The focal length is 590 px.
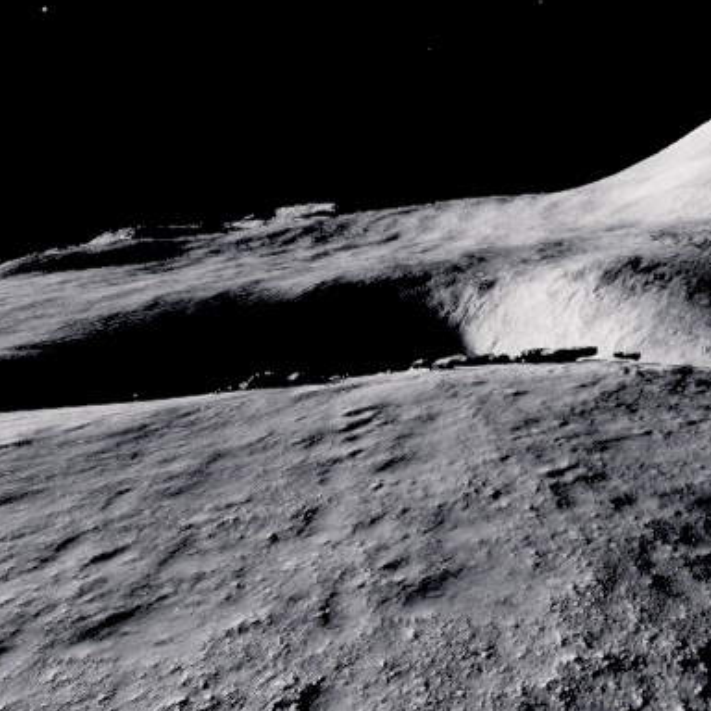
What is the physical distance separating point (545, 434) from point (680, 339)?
194ft

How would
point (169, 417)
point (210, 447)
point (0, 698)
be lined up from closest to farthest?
point (0, 698)
point (210, 447)
point (169, 417)

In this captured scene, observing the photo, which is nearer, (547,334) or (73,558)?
(73,558)

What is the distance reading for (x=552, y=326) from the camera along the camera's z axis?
256 feet

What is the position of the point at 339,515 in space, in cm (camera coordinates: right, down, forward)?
(-27, 268, 954)

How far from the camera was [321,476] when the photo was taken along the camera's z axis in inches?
441

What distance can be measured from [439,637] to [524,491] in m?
3.97

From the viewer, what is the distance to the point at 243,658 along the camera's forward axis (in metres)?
6.36

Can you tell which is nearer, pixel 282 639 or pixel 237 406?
pixel 282 639

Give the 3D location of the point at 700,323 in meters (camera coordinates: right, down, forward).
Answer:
(36.76, -3.03, 64.97)

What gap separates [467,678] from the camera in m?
5.81

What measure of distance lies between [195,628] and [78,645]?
1423mm

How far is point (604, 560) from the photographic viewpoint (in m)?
7.74

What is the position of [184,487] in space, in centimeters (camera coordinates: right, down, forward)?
(-338, 265, 1134)

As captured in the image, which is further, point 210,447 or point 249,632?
point 210,447

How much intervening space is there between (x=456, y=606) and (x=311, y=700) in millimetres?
2167

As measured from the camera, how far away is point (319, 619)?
22.7 feet

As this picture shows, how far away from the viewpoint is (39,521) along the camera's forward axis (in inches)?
413

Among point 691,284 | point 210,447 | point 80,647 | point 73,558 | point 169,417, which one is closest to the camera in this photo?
point 80,647

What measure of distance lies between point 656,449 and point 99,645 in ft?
33.2

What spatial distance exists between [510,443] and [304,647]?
683 cm

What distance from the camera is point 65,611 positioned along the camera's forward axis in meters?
7.56

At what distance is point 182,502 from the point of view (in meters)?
10.7
